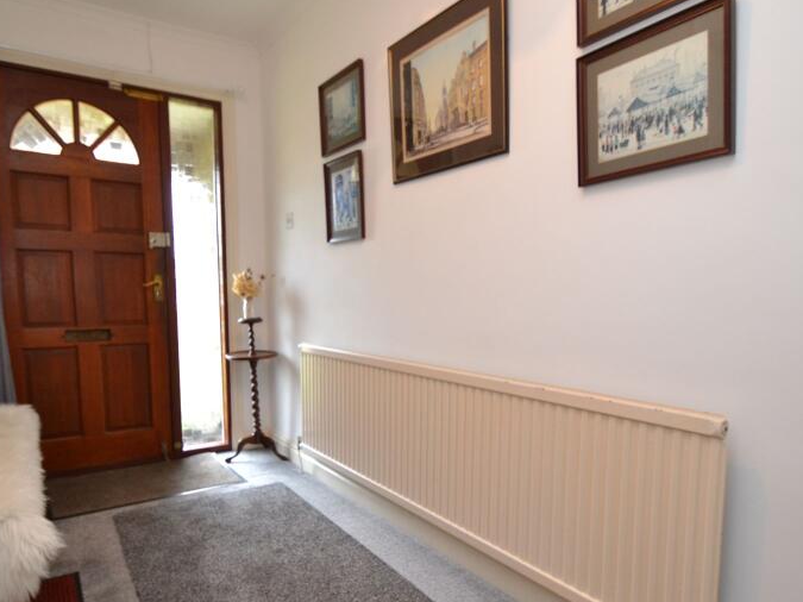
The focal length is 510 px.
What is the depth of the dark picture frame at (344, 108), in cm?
222.1
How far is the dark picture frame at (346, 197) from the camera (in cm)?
224.7
